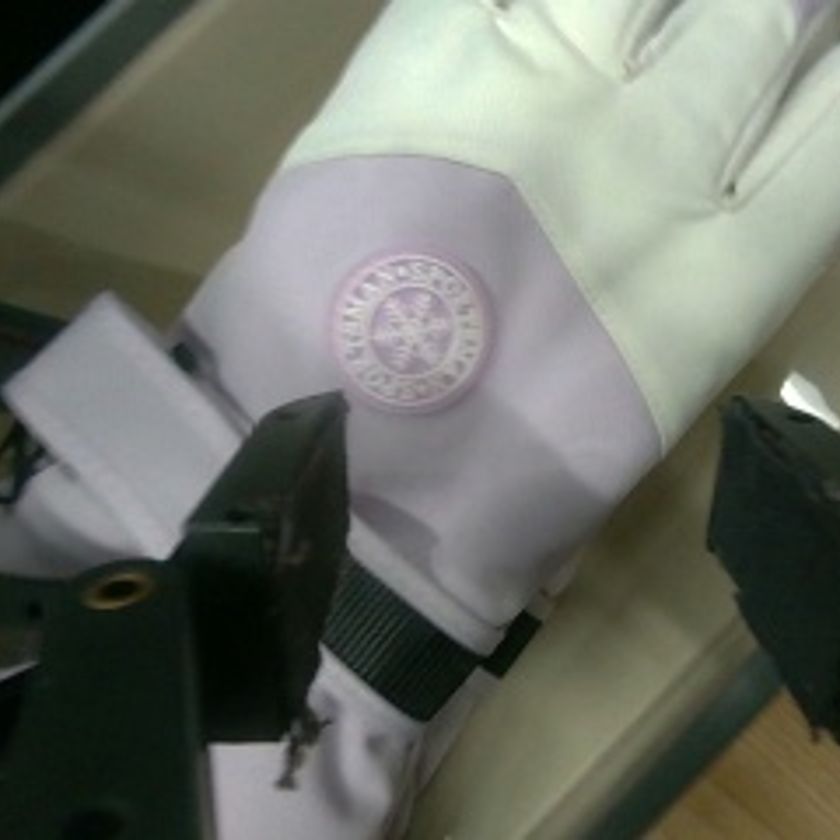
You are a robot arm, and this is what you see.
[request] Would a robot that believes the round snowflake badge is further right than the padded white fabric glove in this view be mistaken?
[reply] Yes
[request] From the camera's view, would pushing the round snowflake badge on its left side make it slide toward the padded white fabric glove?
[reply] Yes
